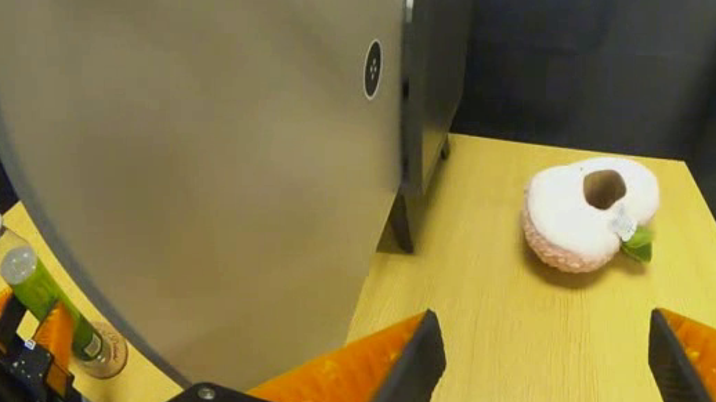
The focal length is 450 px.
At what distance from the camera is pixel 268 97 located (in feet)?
0.601

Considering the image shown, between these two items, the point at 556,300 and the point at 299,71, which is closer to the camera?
the point at 299,71

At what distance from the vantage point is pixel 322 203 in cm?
26.6

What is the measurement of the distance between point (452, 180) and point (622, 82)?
450 mm

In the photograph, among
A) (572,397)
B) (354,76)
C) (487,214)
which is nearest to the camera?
(354,76)

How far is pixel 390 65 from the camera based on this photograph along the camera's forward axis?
34.9 centimetres

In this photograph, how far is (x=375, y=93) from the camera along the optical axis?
32.6cm

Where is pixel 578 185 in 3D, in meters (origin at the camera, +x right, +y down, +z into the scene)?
(0.252, -0.016, 0.463)

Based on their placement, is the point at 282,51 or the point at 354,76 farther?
the point at 354,76

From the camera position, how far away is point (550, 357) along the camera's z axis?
0.391 m

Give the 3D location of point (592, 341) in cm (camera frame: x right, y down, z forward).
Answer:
(22.1, 17.7, 39.2)

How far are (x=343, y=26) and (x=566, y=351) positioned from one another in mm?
388

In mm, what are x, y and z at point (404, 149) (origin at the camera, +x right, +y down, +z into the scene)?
(46, -57, 437)

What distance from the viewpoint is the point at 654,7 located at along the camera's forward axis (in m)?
0.635

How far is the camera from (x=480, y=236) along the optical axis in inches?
21.73

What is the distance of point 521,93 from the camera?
0.835 metres

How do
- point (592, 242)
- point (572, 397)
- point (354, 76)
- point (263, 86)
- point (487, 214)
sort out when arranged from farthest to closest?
point (487, 214) > point (592, 242) > point (572, 397) > point (354, 76) > point (263, 86)

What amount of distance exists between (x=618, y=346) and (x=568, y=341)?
5.3 cm

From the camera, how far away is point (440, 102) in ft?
1.607

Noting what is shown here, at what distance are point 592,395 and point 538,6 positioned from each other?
781 millimetres

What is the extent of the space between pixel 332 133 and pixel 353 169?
0.170 ft

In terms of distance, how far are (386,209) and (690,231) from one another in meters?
0.428

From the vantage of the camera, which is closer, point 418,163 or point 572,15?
point 418,163
